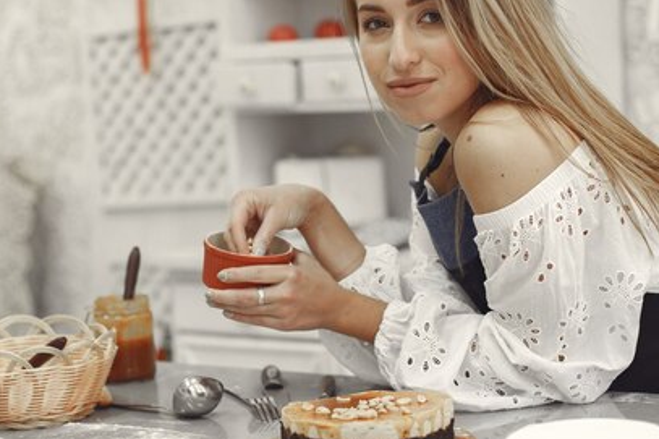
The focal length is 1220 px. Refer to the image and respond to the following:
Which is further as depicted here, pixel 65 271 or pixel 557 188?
pixel 65 271

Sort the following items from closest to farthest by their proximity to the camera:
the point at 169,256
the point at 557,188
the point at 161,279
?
the point at 557,188 → the point at 169,256 → the point at 161,279

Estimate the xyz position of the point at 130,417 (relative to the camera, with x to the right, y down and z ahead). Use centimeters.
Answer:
(-28, 27, 171)

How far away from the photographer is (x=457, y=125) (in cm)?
185

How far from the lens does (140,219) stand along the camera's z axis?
4.37m

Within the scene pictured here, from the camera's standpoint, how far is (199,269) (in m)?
3.49

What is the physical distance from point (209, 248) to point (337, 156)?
7.10 ft

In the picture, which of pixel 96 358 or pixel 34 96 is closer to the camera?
pixel 96 358

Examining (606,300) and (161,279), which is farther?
(161,279)

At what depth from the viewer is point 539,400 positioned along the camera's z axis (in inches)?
64.1

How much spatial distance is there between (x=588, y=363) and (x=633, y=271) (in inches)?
5.6

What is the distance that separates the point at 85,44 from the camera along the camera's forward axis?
14.3ft

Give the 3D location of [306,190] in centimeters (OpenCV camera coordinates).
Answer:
(-4, -5, 204)

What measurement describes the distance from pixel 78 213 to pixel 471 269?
9.34ft

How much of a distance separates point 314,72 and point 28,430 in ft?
6.62

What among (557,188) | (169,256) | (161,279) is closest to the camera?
(557,188)

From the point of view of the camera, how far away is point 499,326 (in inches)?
65.5

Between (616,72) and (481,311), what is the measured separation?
162 cm

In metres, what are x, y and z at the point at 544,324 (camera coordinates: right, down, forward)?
(0.29, 0.14, 1.62)

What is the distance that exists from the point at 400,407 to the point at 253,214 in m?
0.62

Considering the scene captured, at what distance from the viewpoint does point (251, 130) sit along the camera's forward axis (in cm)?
376

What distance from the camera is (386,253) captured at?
2.04 metres

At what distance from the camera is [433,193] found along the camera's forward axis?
6.55 ft
